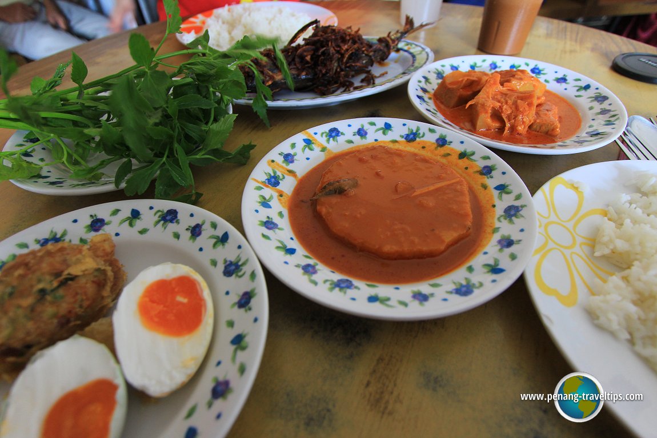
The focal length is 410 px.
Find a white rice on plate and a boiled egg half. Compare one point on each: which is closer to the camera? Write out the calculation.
White rice on plate: at (253, 24), depth ≈ 53.3 cm
Boiled egg half: at (163, 327), depth ≈ 20.7 cm
Depths: 20.7 < 53.3
Answer: boiled egg half
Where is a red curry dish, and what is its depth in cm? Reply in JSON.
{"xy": [390, 213], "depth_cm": 26.0}
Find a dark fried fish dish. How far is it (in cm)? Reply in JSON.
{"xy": [327, 59], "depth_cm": 42.8}
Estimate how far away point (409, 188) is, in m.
0.276
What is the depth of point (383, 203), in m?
0.268
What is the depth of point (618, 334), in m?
0.202
